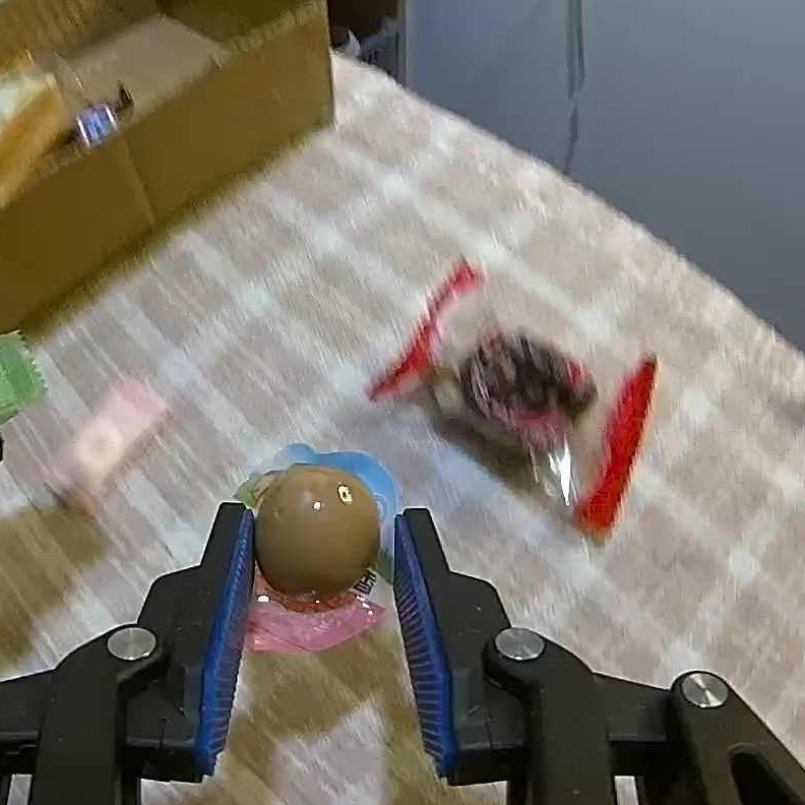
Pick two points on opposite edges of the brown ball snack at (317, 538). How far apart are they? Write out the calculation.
Physical span ≈ 2.6 cm
Edges: (317, 466), (317, 597)
Span in pixels = 597 − 466 = 131 px
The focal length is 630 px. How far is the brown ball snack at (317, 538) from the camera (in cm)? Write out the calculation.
Depth = focal length × physical span / span in pixels = 630 × 2.6 / 131 = 12.5 cm
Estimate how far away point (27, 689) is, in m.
0.072
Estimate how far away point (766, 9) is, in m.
0.378
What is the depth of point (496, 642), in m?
0.078
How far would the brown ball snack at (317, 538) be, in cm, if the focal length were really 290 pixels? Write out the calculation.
Depth = focal length × physical span / span in pixels = 290 × 2.6 / 131 = 5.8 cm
